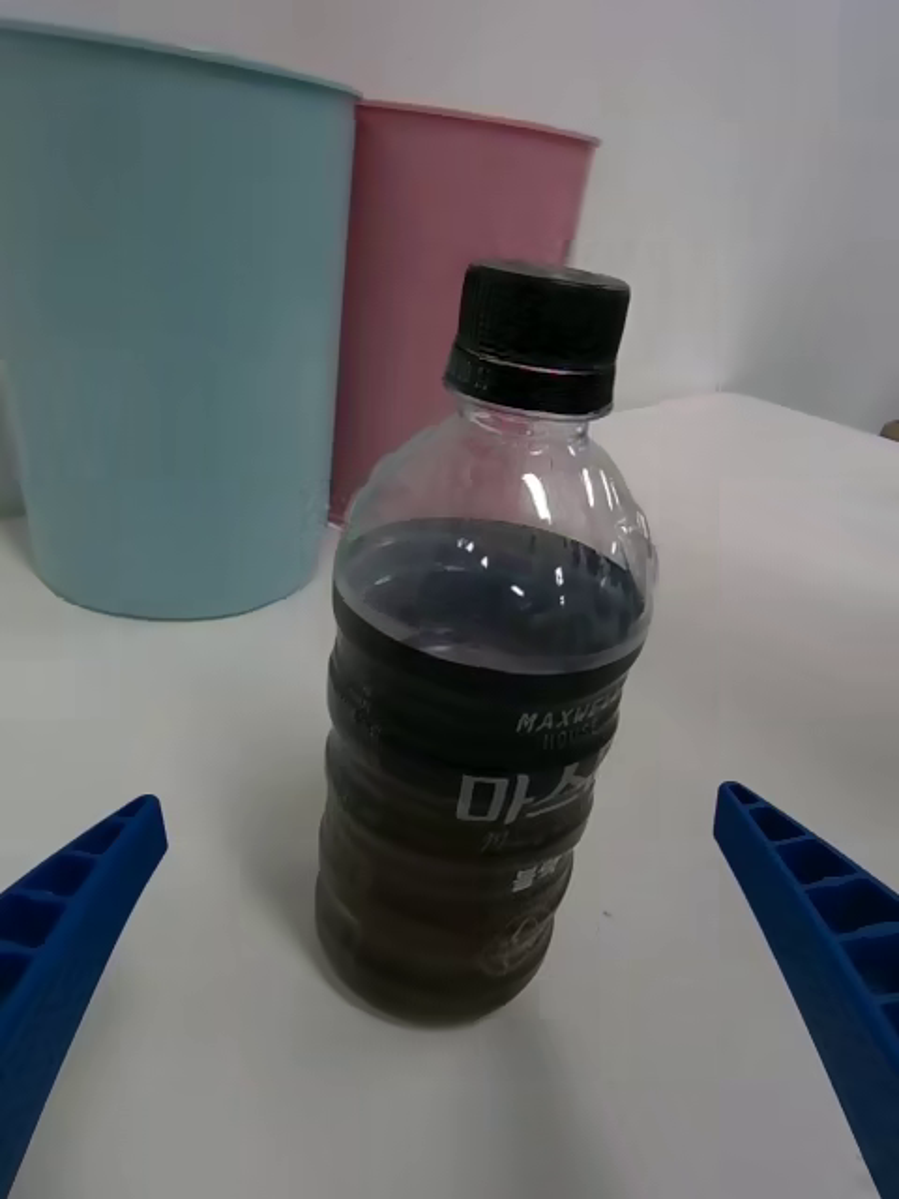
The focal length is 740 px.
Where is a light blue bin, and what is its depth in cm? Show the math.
Location: (173, 276)
Edges: (176, 51), (176, 617)
Apparent span = 617 − 51 = 566 px
Real span ≈ 21.8 cm
Depth = focal length × real span ÷ apparent span = 740 × 21.8 ÷ 566 = 28.5 cm
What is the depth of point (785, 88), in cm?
71.7
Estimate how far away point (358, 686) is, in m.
0.15
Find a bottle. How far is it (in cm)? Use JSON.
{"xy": [491, 609], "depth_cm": 13.3}
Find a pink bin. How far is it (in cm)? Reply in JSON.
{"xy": [420, 201], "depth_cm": 34.8}
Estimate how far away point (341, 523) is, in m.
0.45
